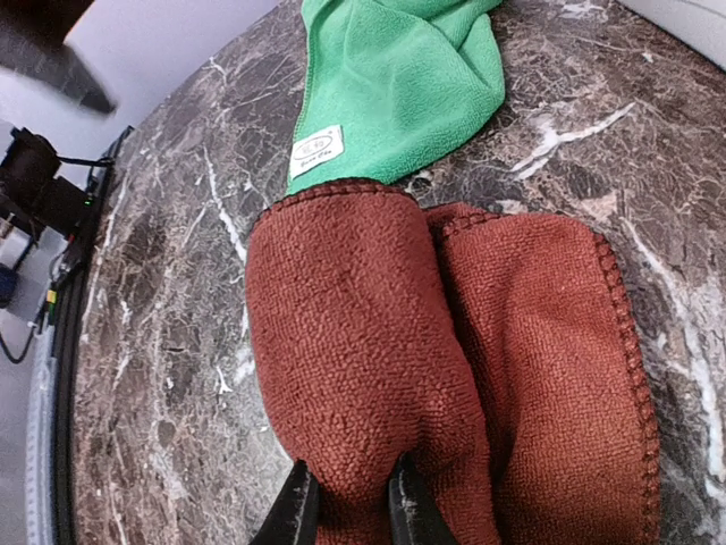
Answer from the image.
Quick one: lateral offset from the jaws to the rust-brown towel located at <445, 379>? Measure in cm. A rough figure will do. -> right by 2 cm
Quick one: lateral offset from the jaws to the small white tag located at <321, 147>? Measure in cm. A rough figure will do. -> left by 2 cm
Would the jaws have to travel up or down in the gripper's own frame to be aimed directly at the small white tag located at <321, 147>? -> up
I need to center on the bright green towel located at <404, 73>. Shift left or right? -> right
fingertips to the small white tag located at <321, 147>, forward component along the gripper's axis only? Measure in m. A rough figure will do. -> around 0.16 m
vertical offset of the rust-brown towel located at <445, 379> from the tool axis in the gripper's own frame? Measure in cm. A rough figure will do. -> up by 3 cm
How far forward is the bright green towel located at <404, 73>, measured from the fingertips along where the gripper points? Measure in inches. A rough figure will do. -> around 6 in
